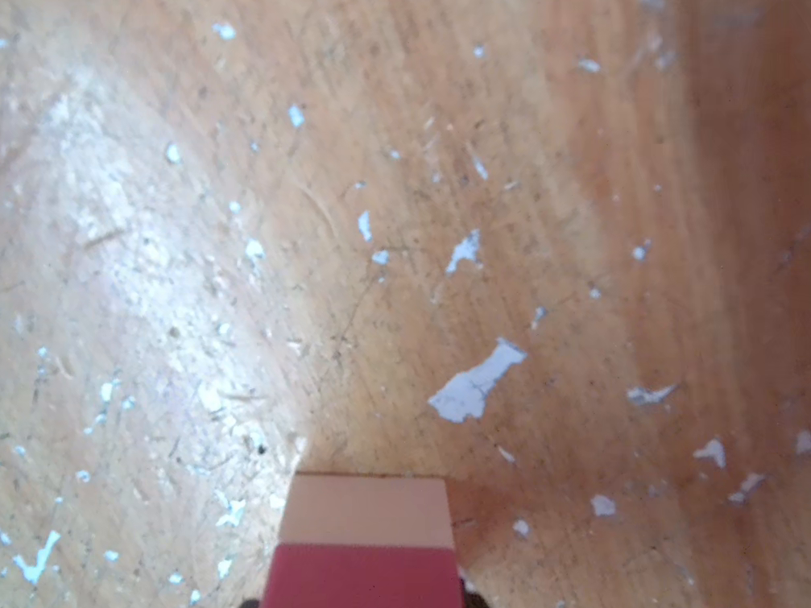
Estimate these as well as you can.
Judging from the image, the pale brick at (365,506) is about 0.03 m long.
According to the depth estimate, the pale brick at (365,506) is 0.10 m from the camera.
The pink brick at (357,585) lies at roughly 0.08 m from the camera.
